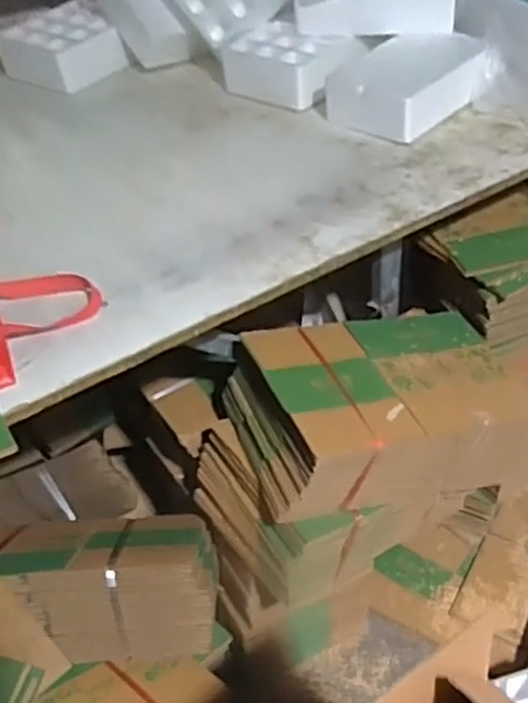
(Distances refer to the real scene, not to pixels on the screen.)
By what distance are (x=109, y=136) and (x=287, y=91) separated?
0.354 m

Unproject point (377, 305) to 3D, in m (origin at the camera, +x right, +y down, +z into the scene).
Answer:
(0.229, -0.071, 1.423)

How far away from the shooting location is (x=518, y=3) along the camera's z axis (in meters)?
1.551

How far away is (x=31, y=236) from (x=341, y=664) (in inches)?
39.16

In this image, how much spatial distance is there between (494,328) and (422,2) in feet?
2.277

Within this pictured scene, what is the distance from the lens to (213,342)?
47.22 inches

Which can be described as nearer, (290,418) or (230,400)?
(290,418)

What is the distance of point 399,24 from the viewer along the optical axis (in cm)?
164.1

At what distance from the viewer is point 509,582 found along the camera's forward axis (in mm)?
1510

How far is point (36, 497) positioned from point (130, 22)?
101.2 cm

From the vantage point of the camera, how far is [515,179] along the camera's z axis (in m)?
1.307

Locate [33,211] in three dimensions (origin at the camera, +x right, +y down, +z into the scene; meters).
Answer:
(-0.361, -0.193, 1.294)

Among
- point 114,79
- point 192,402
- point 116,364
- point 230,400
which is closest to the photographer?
point 116,364

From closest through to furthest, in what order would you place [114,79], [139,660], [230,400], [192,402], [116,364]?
[116,364] < [139,660] < [230,400] < [192,402] < [114,79]

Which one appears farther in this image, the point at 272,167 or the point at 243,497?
the point at 272,167

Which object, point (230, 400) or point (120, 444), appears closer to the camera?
point (230, 400)

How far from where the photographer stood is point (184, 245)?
1.165m

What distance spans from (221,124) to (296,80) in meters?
0.174

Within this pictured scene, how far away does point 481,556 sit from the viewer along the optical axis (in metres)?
1.590

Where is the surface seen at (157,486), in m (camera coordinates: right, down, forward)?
(-0.261, 0.350, 1.744)

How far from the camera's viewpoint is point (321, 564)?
1128 mm

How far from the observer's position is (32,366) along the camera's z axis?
3.197 feet

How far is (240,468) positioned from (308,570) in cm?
21.1
